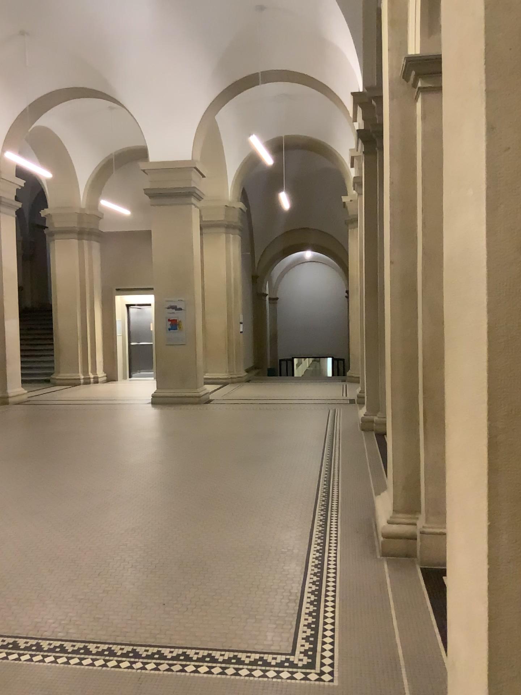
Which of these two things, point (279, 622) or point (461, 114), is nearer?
point (461, 114)

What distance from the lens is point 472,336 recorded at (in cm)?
139

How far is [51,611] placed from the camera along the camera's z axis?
3152 millimetres

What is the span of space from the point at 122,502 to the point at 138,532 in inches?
27.8

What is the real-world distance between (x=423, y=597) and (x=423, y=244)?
6.82 ft

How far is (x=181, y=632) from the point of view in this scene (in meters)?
2.91

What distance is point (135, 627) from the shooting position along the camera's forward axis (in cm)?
297

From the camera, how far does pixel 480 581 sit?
52.2 inches

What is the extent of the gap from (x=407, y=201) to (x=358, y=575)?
238cm

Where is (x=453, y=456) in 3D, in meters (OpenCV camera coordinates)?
(0.49, 0.29, 1.45)

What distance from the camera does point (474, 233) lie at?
135cm

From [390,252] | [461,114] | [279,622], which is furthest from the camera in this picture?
[390,252]

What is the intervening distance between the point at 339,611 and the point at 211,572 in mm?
874

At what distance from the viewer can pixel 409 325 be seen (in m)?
3.76

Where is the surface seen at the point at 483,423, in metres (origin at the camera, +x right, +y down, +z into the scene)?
(0.53, 0.20, 1.35)

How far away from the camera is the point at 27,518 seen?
453cm

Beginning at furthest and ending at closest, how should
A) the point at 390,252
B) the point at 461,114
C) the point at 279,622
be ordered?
1. the point at 390,252
2. the point at 279,622
3. the point at 461,114

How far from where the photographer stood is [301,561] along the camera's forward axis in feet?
12.2

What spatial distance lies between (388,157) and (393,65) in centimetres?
61

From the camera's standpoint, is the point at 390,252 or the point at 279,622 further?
the point at 390,252

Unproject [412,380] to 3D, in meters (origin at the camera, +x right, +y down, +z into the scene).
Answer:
(1.00, 0.26, 3.77)

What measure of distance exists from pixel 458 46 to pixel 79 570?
3.51m
